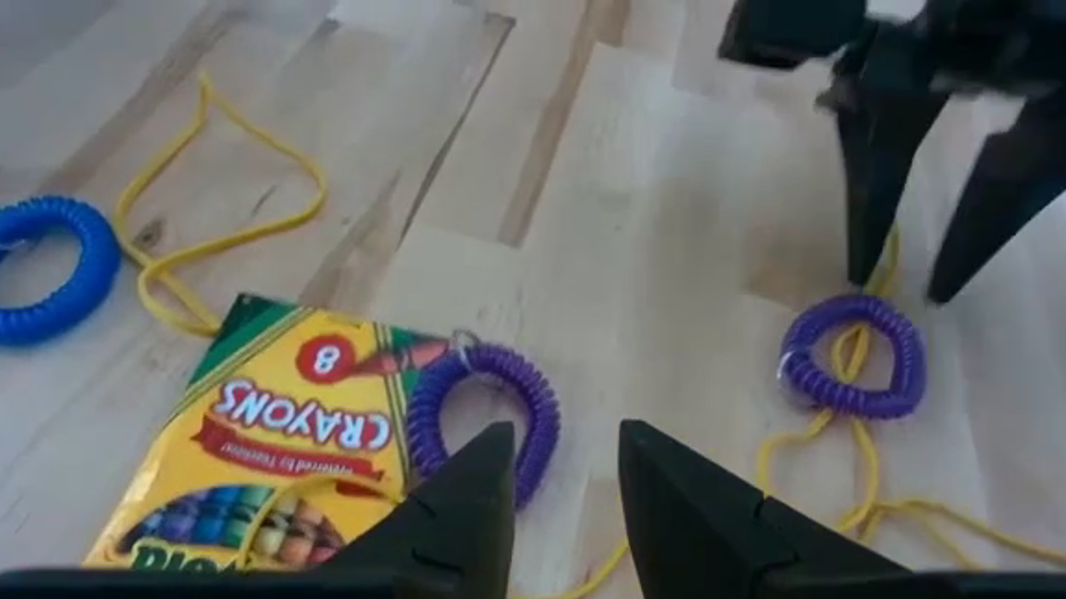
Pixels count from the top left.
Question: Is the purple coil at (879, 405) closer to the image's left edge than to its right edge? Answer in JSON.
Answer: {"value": "no"}

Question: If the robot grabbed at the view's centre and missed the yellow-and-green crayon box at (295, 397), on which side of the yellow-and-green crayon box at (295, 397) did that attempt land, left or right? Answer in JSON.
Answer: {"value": "right"}

